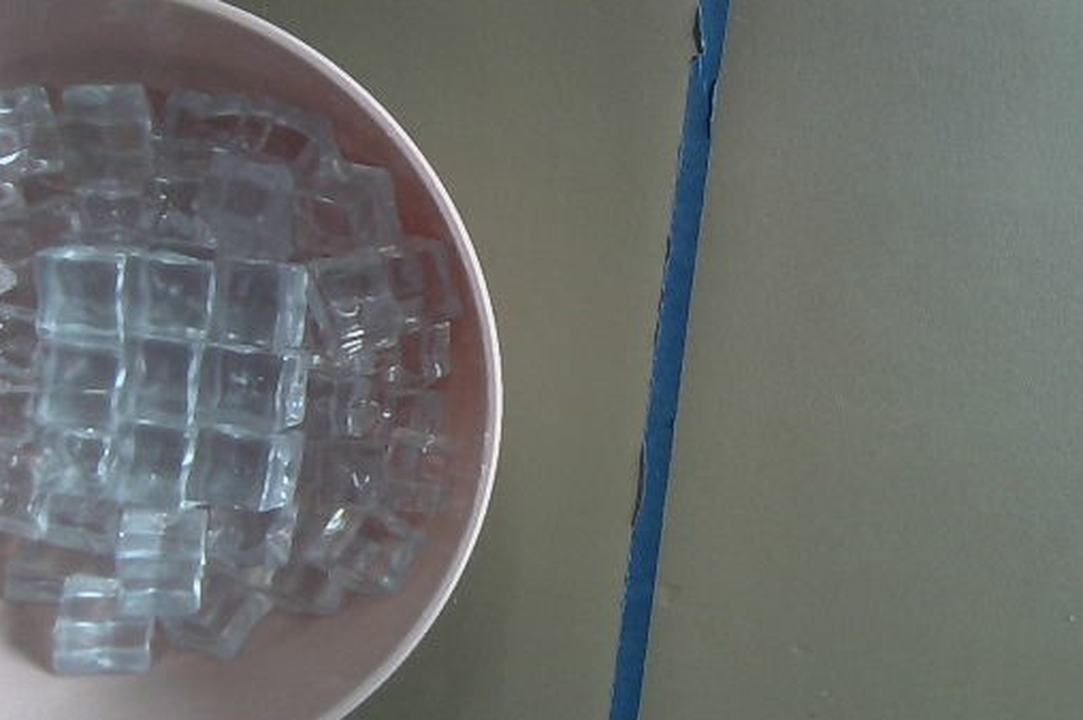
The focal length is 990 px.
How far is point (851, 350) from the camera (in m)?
0.338
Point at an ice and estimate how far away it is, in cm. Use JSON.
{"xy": [99, 640], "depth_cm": 28.2}
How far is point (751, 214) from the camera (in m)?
0.335
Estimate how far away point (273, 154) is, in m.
0.284
